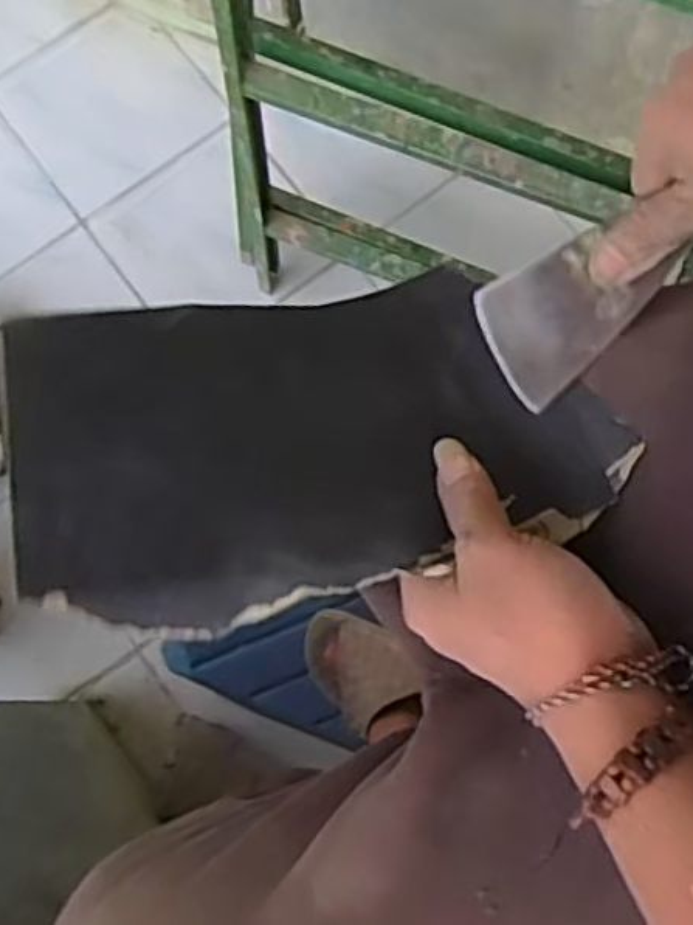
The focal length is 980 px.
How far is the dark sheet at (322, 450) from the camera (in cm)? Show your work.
Edge pixels: (12, 519), (644, 442)
Actual size ≈ 25.6 cm
Apparent size = √((644 - 12)² + (519 - 442)²) = 637 px
Depth = focal length × actual size / apparent size = 980 × 25.6 / 637 = 39.4 cm
